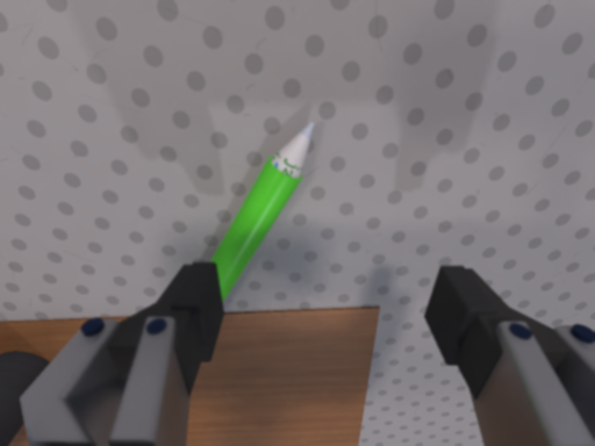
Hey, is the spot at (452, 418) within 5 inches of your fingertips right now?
No

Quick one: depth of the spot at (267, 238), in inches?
Depth: 5.4 inches.

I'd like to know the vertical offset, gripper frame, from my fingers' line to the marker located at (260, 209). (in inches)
Offset is 0.7 inches up.

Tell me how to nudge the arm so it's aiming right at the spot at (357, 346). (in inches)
It needs 1.0 inches right and 3.2 inches down.

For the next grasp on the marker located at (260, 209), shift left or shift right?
Should be left.

